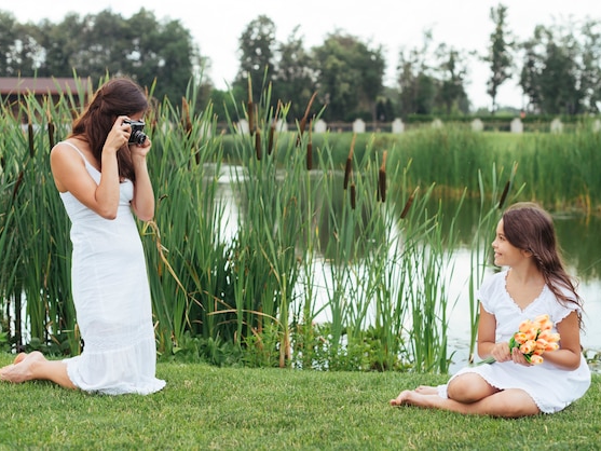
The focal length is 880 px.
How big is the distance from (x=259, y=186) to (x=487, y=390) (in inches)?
72.3

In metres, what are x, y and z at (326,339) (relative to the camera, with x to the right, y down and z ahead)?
(0.15, 0.64, 4.91)

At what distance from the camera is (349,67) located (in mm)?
54175

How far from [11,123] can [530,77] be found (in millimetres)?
50679

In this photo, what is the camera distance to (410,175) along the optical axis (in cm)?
1477

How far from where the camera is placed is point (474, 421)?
314 cm

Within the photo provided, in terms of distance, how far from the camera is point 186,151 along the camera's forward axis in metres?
4.64

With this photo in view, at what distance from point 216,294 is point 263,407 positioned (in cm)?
158

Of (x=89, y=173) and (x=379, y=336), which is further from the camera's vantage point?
(x=379, y=336)

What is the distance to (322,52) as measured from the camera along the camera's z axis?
181 feet

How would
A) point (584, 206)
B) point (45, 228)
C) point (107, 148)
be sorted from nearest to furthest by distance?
point (107, 148) < point (45, 228) < point (584, 206)

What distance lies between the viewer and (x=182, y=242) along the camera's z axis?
4624 millimetres

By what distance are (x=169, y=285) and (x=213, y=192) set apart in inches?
21.4

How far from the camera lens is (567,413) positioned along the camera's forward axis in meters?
3.27

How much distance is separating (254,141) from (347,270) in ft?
2.81

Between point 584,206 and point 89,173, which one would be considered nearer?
point 89,173

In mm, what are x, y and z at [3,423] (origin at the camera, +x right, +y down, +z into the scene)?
(-1047, 699, 3092)

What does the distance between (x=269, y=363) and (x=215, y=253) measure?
0.67m

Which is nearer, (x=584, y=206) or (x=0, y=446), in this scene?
(x=0, y=446)

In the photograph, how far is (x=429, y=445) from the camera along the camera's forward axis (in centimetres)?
288

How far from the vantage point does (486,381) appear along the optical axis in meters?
3.23

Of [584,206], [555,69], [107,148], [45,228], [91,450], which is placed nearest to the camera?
[91,450]

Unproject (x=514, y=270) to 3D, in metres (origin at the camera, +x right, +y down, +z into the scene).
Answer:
(0.82, 0.17, 3.34)
